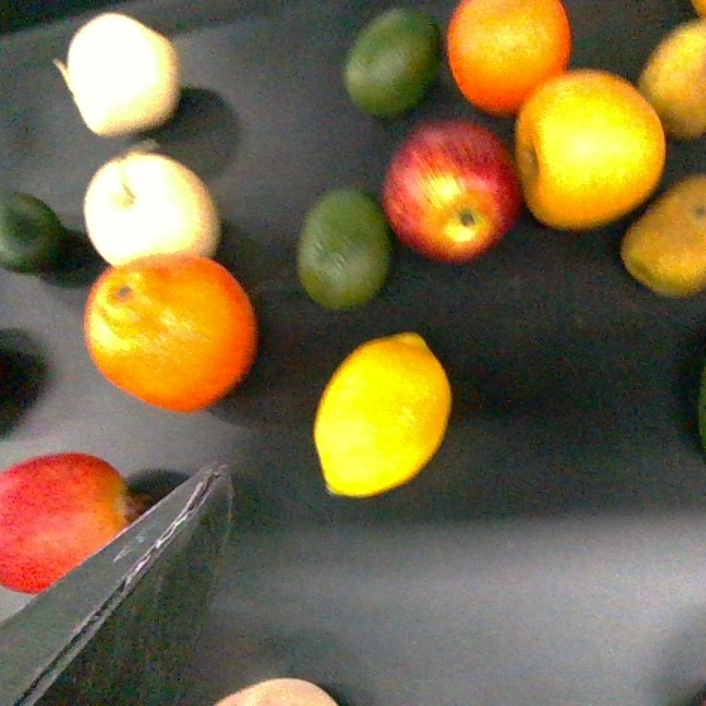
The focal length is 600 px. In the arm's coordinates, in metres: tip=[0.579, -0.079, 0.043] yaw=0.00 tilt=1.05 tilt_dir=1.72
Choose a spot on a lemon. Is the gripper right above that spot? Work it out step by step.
Lemon: pixel (382, 412)
Spot straight below the gripper: (546, 619)
Offset right in the picture ≈ -0.069 m
Offset up in the picture ≈ 0.089 m
Picture right, in the arm's axes = (cos(yaw), sin(yaw)) = (cos(0.00), sin(0.00)) = (1.000, 0.000)
Picture up, in the arm's axes = (-sin(yaw), cos(yaw)) = (0.000, 1.000)
Move = offset right × picture right + offset up × picture up = -0.069 × (1.000, 0.000) + 0.089 × (0.000, 1.000) = (-0.069, 0.089) m
Goal = tip + move = (0.579, -0.079) + (-0.069, 0.089) = (0.510, 0.010) m
Distance to move = √((-0.069)² + 0.089²) = 0.113 m
Lined up (within 0.02 m)? 0.113 ≥ 0.02, so no
